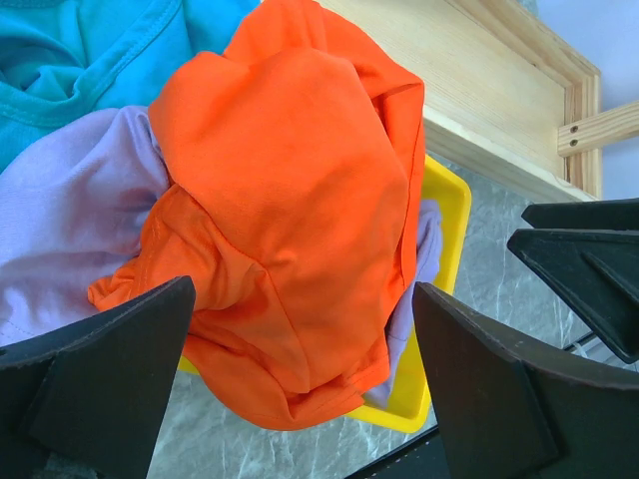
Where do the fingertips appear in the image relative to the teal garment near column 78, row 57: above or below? In the image, the fingertips are below the teal garment near column 78, row 57.
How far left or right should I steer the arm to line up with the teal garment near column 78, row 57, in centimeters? Looks like 14.4 cm to the left.
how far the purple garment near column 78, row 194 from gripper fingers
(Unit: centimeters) Roughly 12.4 cm.
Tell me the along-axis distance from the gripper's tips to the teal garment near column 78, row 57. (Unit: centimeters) 15.7 cm from the fingertips.
